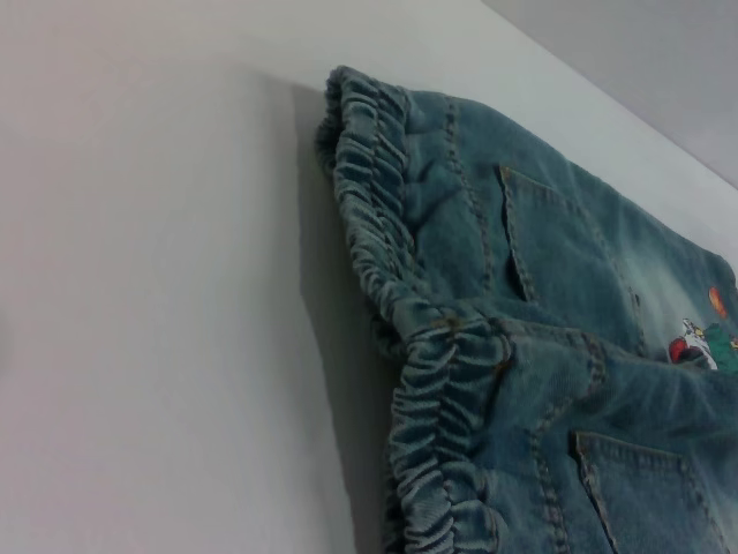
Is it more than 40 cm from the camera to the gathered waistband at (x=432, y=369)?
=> no
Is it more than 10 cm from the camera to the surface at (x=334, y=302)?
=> yes
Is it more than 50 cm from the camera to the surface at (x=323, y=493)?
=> no
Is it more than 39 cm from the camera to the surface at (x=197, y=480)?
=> no
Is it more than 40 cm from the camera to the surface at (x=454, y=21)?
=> yes
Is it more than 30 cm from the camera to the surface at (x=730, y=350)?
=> yes
